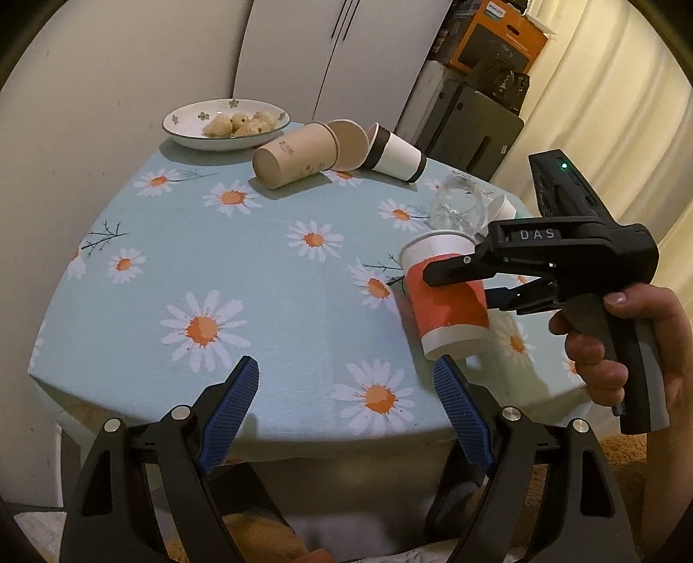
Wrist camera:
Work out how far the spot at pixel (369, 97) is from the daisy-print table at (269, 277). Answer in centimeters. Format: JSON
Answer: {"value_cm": 153.8}
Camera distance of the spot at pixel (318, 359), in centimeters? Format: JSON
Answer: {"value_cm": 18.1}
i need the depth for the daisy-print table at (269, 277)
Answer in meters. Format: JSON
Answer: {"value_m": 0.210}
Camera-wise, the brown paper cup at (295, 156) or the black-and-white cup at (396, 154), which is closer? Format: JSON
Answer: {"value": "brown paper cup"}
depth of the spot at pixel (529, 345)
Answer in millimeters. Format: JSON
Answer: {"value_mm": 257}
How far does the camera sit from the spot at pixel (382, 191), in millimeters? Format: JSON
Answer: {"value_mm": 349}
